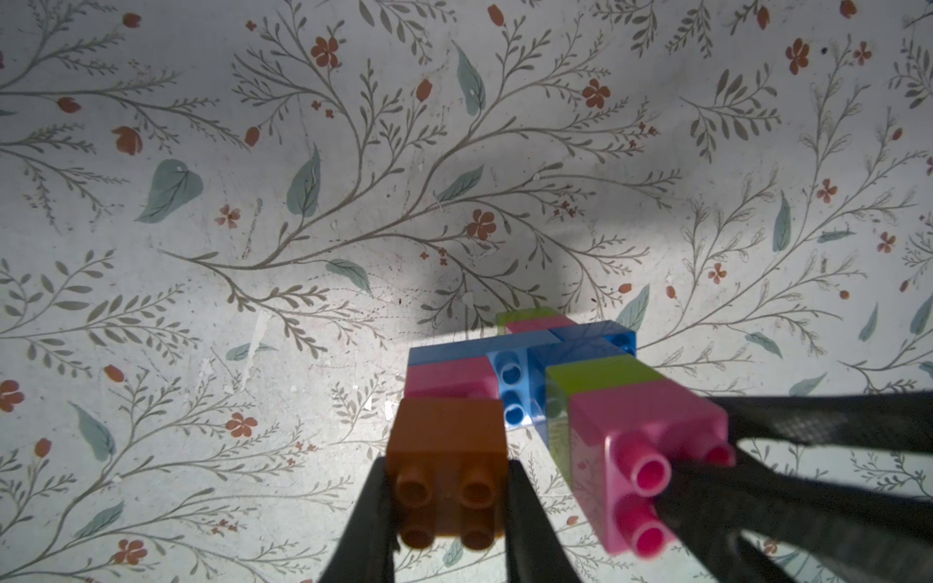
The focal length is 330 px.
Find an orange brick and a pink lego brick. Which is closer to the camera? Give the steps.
Orange brick: at (445, 450), depth ≈ 8.3 cm
Pink lego brick: at (464, 377), depth ≈ 11.3 cm
Comparison: 8.3 < 11.3
Closer: orange brick
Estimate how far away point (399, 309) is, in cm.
17.9
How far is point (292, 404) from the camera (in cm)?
17.7
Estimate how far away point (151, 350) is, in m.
0.163
